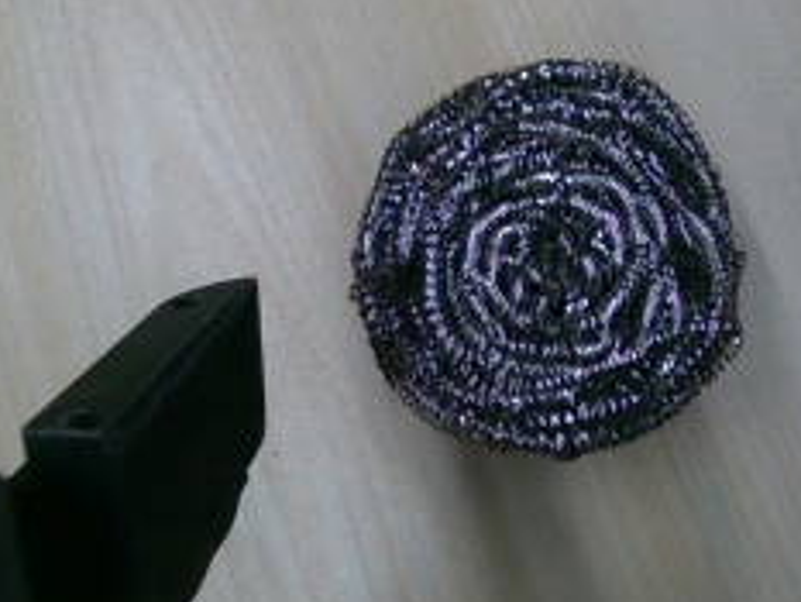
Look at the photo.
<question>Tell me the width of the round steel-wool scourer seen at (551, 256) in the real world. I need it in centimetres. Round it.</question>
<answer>The real-world width of the round steel-wool scourer seen at (551, 256) is close to 5 centimetres.</answer>
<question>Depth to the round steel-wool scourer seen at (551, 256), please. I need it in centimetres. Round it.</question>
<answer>In camera coordinates, the round steel-wool scourer seen at (551, 256) has a depth of 10 centimetres.</answer>
